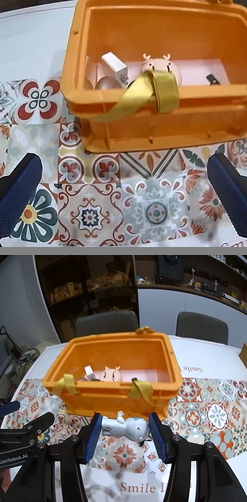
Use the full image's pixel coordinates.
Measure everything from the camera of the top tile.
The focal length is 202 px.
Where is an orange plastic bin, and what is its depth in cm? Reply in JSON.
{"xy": [193, 124], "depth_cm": 25.7}
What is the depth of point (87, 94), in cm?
17.5
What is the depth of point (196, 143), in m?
0.287
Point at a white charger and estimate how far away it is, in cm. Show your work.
Pixel: (115, 67)
Opposite edges: (105, 53), (127, 79)
Span in the image = √((127 - 105)² + (79 - 53)²) = 34 px
Actual span ≈ 5.8 cm
Depth = focal length · actual span / span in the image = 202 · 5.8 / 34 = 34.5 cm
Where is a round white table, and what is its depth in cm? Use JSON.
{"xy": [2, 39], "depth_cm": 44.4}
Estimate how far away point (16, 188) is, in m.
0.078
